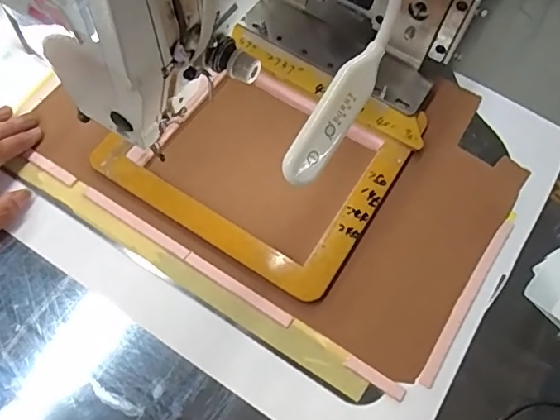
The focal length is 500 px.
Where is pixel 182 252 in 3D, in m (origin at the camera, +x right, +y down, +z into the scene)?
(-0.081, 0.035, 0.416)

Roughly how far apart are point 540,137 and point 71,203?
442 millimetres

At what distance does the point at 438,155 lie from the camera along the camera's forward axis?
0.47m

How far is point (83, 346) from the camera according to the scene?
15.10 inches

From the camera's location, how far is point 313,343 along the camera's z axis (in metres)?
0.39

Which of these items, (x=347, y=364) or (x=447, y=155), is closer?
(x=347, y=364)

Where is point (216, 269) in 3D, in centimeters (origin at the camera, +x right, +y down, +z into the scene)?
(-5.3, 4.9, 41.3)

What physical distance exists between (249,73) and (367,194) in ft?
0.57

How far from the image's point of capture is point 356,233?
43.1 centimetres

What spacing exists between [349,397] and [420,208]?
0.571 ft

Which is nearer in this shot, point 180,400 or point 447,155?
point 180,400

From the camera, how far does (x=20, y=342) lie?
380 millimetres

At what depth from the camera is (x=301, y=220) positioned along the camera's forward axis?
429 mm

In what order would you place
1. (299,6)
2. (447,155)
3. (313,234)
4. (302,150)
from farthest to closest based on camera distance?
(299,6), (447,155), (313,234), (302,150)

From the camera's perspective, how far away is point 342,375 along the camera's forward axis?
0.38m

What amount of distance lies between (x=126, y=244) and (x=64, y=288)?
5.9 centimetres

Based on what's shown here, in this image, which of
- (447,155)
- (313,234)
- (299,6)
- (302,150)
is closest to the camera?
(302,150)

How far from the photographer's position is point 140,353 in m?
0.39

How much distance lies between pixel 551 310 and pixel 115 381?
35.3 cm

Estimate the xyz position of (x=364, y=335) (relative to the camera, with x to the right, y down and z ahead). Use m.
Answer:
(0.067, 0.099, 0.398)

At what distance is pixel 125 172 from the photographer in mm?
442

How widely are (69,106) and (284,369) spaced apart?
1.024 feet
